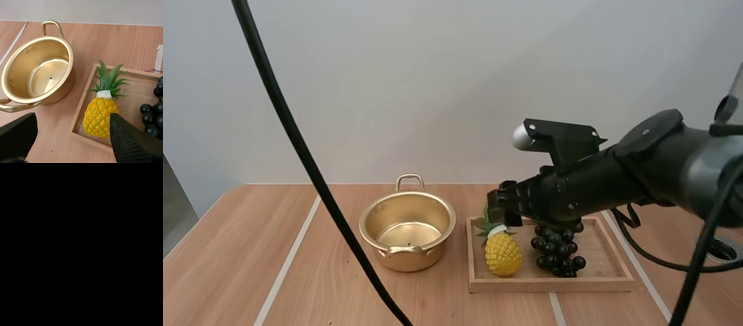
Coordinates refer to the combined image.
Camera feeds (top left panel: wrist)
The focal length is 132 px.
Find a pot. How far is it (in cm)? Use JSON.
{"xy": [17, 72], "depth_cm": 31.3}
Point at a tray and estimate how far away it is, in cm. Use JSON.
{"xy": [134, 98], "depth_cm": 25.3}
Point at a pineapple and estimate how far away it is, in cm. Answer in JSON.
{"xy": [99, 116], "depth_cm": 19.9}
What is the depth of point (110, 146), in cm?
22.7
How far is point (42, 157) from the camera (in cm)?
25.6
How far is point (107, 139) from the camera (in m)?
0.235
